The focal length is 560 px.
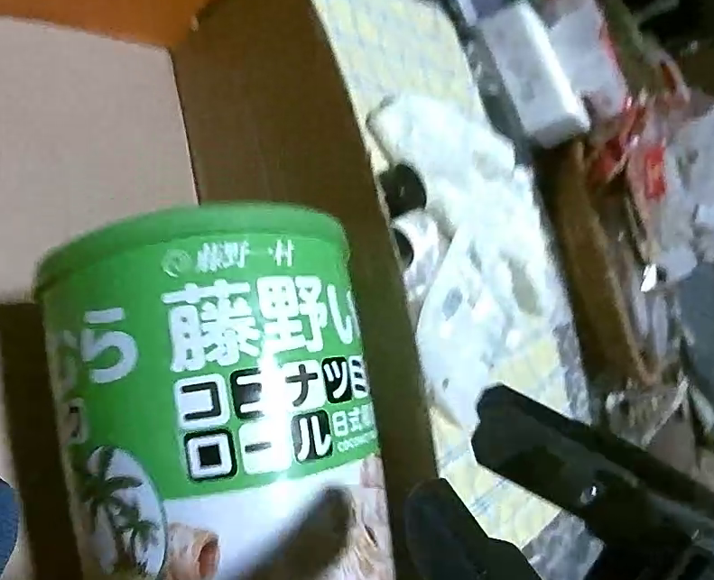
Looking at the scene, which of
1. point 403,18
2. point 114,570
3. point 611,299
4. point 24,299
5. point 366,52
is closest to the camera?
point 114,570

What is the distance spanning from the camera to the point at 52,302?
5.10 inches

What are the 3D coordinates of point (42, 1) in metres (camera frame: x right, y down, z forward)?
(-0.126, -0.131, 0.190)

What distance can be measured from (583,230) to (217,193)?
490 mm

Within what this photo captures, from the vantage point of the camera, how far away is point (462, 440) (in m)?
0.37

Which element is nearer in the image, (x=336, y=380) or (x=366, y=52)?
(x=336, y=380)

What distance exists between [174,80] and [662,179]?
0.52 meters

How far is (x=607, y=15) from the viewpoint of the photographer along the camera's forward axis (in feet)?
2.37

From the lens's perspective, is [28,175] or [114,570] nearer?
[114,570]

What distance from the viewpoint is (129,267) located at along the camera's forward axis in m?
0.12

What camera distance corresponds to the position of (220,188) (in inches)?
9.52

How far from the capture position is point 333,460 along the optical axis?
0.13m

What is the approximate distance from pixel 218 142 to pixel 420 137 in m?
0.20

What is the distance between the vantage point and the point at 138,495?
0.377 ft

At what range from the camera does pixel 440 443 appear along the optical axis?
0.35 metres

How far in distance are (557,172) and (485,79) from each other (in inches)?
6.01

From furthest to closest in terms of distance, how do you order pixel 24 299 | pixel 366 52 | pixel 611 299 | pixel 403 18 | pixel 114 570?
pixel 611 299
pixel 403 18
pixel 366 52
pixel 24 299
pixel 114 570

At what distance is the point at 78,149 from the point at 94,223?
0.112 ft

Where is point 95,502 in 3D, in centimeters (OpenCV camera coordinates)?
(-6.2, 5.3, 11.8)

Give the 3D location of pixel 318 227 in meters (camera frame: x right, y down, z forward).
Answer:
(-0.010, -0.016, 0.147)

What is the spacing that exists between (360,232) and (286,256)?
6.6cm

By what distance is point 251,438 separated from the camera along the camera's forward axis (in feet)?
0.40

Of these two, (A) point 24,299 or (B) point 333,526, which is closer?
(B) point 333,526
